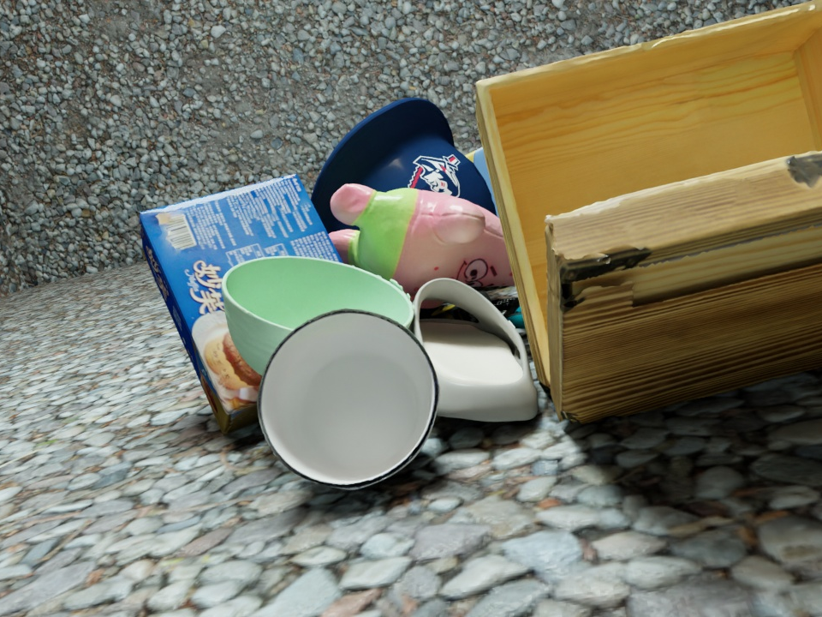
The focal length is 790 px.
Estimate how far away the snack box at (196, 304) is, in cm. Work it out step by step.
Edges: (156, 208), (250, 422)
Physical size: about 21.6 cm
Apparent size = sqrt((250 - 156)^2 + (422 - 208)^2) = 234 px
Distance = focal length * physical size / apparent size = 790 * 21.6 / 234 = 72.9 cm
